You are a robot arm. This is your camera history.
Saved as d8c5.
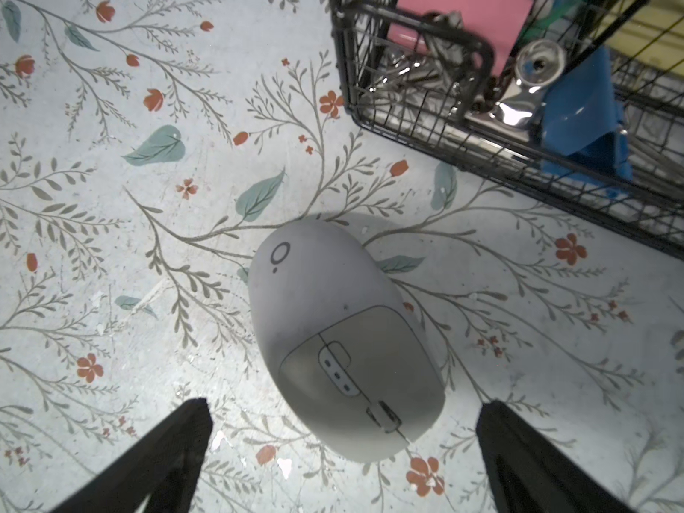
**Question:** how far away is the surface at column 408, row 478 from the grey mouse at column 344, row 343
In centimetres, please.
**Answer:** ~8.6 centimetres.

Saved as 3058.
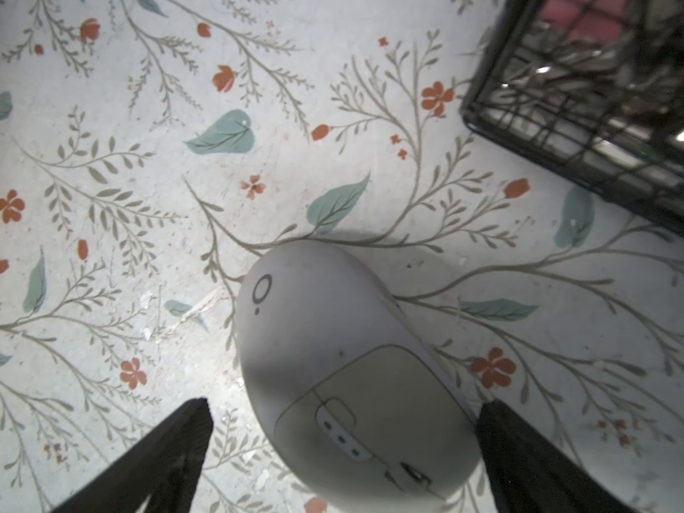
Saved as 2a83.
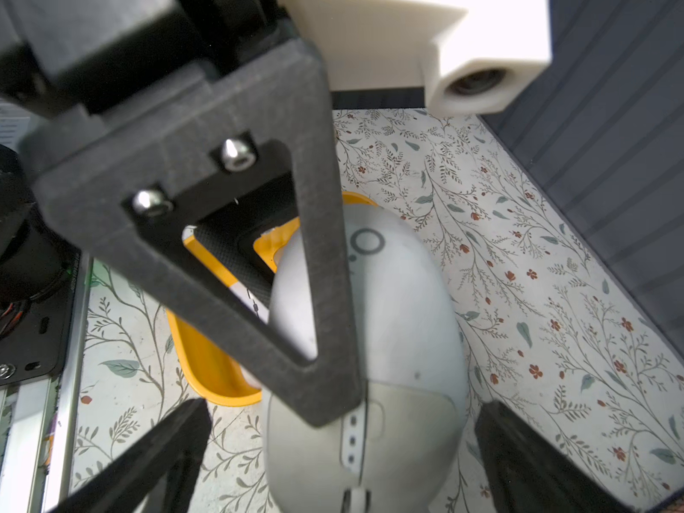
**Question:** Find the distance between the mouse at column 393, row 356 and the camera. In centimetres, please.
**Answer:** ~7.9 centimetres.

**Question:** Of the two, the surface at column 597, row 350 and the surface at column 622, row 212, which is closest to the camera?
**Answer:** The surface at column 597, row 350.

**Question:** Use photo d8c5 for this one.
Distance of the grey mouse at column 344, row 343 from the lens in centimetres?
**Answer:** ~10.7 centimetres.

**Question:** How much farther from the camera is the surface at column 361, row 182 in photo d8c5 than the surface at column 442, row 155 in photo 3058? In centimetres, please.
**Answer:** 3.0 centimetres.

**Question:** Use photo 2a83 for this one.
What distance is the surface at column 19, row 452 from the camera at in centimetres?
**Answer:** ~23.5 centimetres.

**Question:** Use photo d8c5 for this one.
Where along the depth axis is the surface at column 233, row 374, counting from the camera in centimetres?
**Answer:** ~14.9 centimetres.

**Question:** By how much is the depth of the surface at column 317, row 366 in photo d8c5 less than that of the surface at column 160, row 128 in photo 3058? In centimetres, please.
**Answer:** 2.7 centimetres.

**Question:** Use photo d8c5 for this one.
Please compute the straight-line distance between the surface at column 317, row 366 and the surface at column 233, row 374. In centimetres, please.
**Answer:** ~6.3 centimetres.

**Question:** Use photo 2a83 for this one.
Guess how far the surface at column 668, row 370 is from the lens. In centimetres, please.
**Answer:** ~38.4 centimetres.

